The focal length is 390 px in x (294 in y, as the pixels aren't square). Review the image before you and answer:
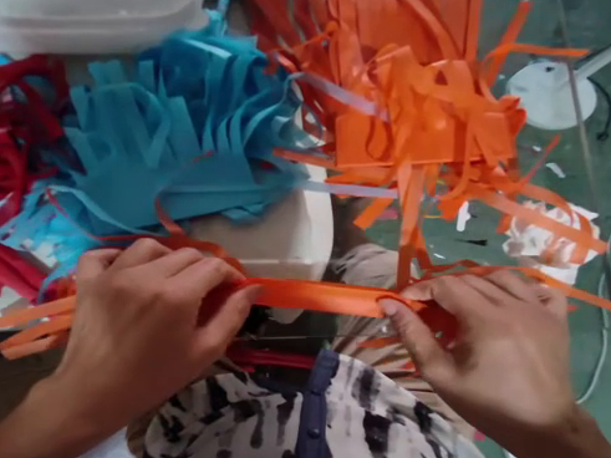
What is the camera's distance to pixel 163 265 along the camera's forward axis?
0.223 m

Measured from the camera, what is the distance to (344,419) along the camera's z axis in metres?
0.395

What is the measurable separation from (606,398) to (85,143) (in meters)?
1.577

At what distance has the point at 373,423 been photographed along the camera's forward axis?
39.9 centimetres

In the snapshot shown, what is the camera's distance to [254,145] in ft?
0.955

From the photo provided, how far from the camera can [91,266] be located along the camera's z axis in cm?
23.0

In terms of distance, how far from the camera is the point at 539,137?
1344 mm

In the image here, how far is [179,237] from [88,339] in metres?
0.104

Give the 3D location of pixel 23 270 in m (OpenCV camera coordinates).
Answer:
(-0.193, 0.036, 0.246)

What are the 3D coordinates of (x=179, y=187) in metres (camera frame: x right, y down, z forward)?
(-0.091, -0.039, 0.279)

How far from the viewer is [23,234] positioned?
24.1 centimetres

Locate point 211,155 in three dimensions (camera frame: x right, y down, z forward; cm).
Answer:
(-6.9, -6.8, 28.5)

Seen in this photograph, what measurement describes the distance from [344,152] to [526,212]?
0.466ft

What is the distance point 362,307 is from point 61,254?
8.38 inches

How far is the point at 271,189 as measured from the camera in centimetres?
29.5

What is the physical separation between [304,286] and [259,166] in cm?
12.3

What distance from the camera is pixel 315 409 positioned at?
398mm
